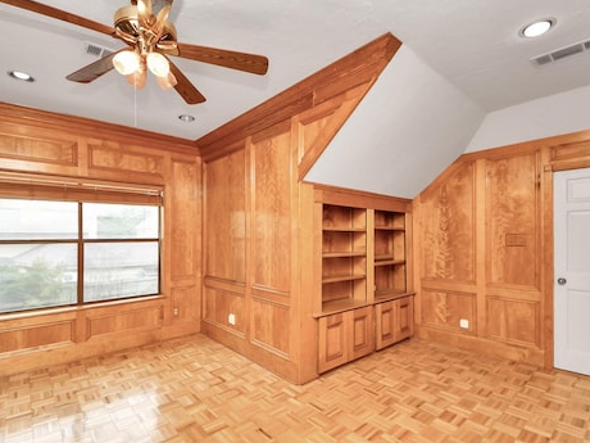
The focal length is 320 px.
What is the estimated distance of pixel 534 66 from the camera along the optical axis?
2819 millimetres

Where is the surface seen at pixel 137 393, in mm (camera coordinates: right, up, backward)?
(-1410, -1542, -2732)

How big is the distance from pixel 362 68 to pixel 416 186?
83.5 inches

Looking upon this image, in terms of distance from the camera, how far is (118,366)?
130 inches

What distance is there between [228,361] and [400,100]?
3.15 m

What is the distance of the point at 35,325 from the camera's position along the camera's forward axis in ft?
10.7

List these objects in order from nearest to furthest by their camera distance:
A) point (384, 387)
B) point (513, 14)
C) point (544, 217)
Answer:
point (513, 14) → point (384, 387) → point (544, 217)

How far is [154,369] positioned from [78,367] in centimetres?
83

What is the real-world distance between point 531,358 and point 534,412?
1.14 meters

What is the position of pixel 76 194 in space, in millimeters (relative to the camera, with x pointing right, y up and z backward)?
(-2572, 307, -3662)

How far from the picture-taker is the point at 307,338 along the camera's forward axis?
9.93ft

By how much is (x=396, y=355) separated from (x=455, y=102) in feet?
9.21

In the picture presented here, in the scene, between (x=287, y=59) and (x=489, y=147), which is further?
(x=489, y=147)

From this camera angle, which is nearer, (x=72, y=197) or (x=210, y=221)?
(x=72, y=197)

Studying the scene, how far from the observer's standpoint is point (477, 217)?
12.8ft

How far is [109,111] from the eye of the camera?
11.2 feet

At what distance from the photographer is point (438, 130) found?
349cm

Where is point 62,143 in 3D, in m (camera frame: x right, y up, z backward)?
(-2.65, 0.88, -3.57)

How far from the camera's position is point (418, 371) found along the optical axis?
3.26 metres

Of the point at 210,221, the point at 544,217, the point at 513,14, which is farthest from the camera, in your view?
the point at 210,221

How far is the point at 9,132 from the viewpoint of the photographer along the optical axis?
327 centimetres

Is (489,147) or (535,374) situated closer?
(535,374)

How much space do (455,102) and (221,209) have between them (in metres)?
2.96
